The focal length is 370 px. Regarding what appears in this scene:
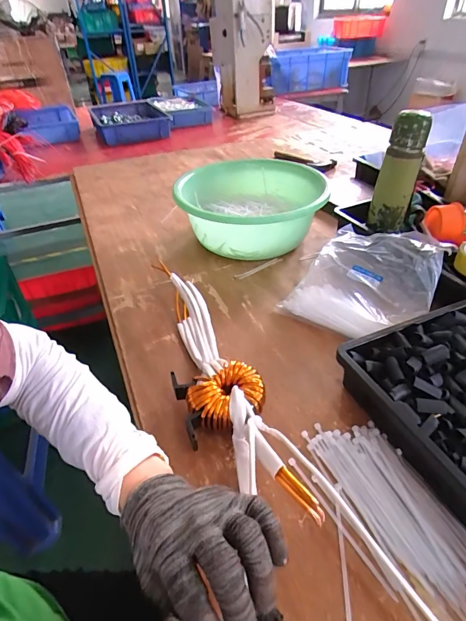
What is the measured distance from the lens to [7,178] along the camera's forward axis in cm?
115.6

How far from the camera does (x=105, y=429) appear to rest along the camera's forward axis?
1.149ft

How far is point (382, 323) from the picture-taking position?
0.543 m

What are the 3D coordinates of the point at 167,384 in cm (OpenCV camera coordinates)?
(-9.0, 10.2, 50.1)

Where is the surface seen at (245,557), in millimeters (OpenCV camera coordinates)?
(8, 166, 247)

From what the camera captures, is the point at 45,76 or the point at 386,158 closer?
the point at 386,158

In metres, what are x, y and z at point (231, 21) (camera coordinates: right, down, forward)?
(-0.007, -1.078, 1.371)

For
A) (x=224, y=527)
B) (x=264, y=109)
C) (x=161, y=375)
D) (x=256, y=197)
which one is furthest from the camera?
(x=264, y=109)

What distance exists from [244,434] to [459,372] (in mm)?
268

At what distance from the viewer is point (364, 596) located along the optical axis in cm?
32.0

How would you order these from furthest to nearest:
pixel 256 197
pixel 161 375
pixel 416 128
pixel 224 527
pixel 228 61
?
pixel 228 61
pixel 256 197
pixel 416 128
pixel 161 375
pixel 224 527

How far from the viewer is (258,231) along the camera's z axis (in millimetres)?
647

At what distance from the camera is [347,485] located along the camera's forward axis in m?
0.386

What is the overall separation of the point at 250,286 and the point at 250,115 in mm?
1357

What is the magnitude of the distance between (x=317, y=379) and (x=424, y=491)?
0.595 ft

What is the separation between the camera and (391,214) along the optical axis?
695 millimetres

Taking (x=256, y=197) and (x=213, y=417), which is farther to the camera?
(x=256, y=197)

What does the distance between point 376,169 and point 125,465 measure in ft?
2.998

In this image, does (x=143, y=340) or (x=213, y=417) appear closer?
(x=213, y=417)

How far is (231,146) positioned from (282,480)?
1.247 metres

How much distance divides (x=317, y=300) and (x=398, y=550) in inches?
13.72

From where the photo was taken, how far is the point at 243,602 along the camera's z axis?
8.96 inches

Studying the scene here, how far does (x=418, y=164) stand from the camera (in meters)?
0.648
